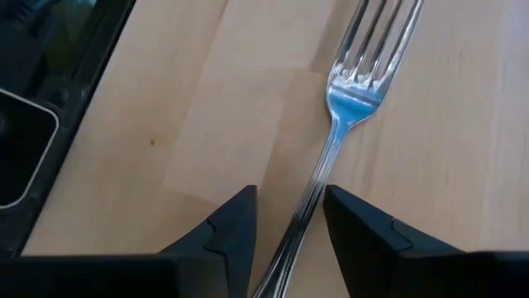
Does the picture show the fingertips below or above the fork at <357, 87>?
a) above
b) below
b
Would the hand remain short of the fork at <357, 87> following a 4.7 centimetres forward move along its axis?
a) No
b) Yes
a
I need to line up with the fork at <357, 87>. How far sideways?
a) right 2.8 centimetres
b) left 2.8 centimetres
a
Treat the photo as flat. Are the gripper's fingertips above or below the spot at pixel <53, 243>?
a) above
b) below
a
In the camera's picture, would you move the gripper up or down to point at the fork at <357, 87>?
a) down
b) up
b
